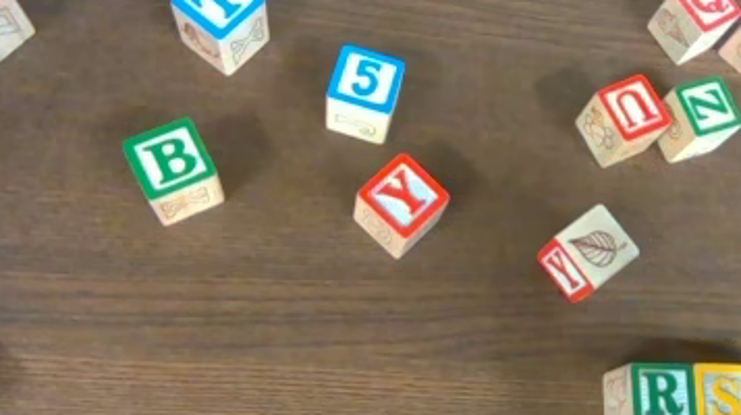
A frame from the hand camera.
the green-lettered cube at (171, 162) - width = 1.2 inches.
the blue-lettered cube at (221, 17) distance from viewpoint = 11.9 inches.
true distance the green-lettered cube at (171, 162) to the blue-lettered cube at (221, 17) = 2.9 inches.
